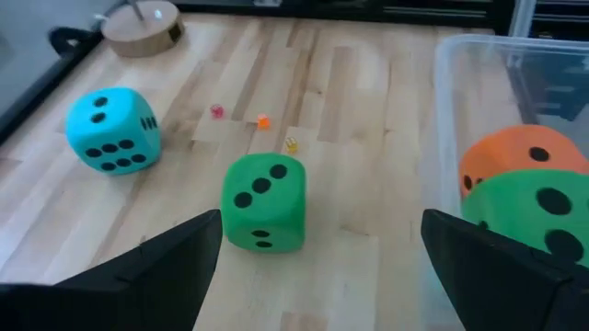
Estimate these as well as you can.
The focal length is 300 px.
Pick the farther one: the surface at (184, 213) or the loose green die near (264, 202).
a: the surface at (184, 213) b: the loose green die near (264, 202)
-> a: the surface at (184, 213)
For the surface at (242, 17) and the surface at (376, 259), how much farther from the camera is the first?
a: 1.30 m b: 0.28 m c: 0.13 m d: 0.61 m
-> b: 0.28 m
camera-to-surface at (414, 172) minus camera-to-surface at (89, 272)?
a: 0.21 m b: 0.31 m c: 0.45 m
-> b: 0.31 m
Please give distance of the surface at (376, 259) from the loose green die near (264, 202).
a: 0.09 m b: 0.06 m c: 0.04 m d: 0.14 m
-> d: 0.14 m
